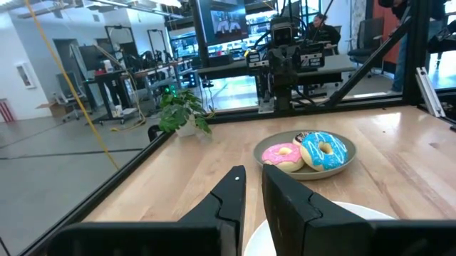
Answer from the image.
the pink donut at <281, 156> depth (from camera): 44 cm
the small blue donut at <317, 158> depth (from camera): 39 cm
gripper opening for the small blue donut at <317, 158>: 8 cm
